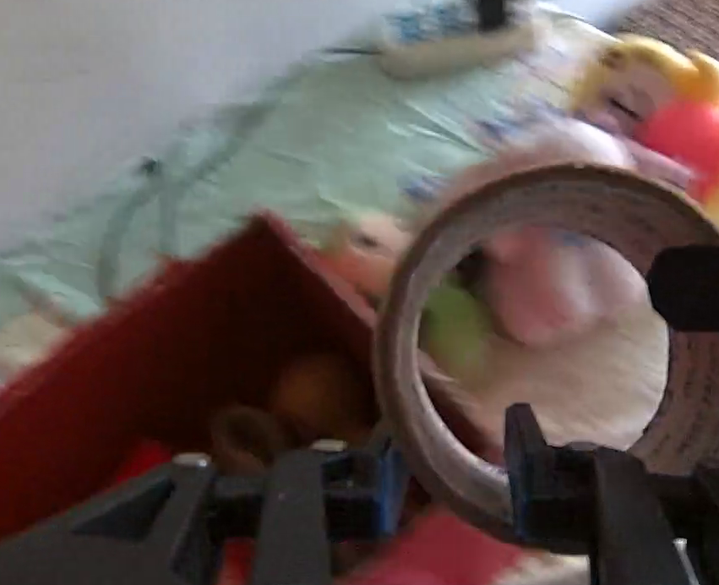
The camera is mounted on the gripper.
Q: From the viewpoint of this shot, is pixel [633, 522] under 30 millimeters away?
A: no
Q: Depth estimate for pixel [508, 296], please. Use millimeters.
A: Estimated at 359 millimeters.
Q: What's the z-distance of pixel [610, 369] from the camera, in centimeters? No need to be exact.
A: About 36 centimeters from the camera.
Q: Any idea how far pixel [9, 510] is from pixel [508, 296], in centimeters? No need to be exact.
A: I'd say 34 centimeters.
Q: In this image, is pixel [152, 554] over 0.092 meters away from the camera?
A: no
